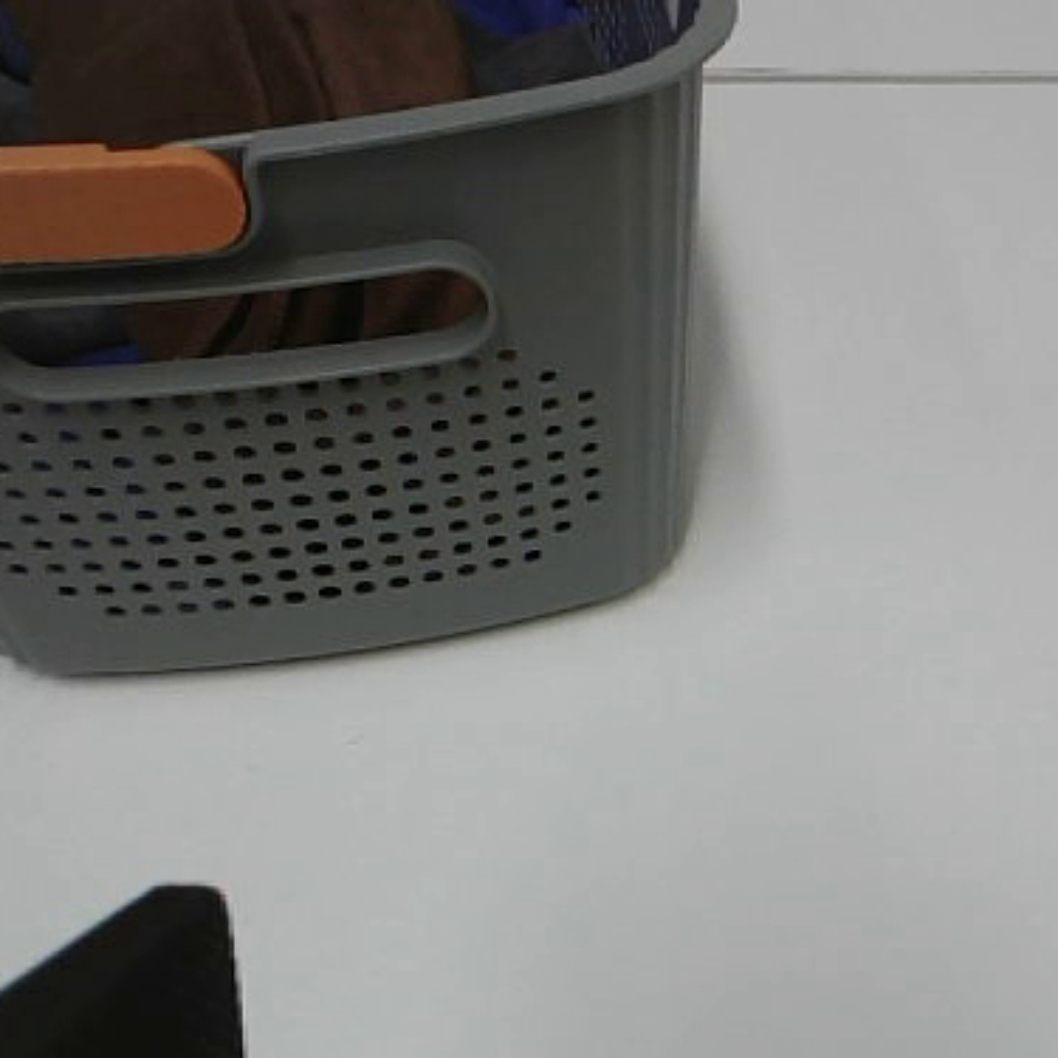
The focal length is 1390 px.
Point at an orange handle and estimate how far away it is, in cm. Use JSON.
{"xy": [35, 201], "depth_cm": 28.4}
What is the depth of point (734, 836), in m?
0.404
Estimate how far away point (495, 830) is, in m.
0.405
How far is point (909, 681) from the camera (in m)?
0.443
